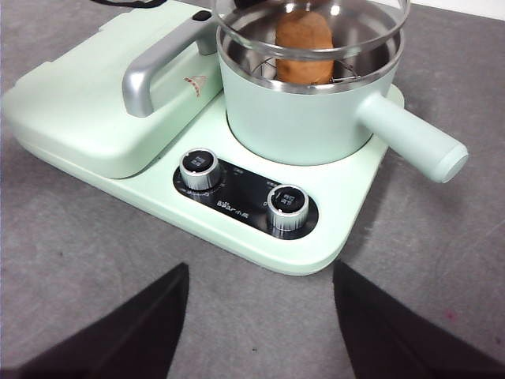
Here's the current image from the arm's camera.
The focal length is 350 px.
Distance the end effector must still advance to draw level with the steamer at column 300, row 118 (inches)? 7.1 inches or so.
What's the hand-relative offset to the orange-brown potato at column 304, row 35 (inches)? 1.5 inches to the right, 3.3 inches up and 9.1 inches forward.
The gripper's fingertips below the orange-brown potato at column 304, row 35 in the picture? Yes.
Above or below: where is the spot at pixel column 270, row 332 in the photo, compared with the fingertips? In the photo, the spot at pixel column 270, row 332 is below the fingertips.
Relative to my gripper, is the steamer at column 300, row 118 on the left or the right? From what I can see, right.
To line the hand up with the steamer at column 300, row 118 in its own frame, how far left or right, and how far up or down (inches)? Move 1.3 inches to the right and 0.8 inches up.
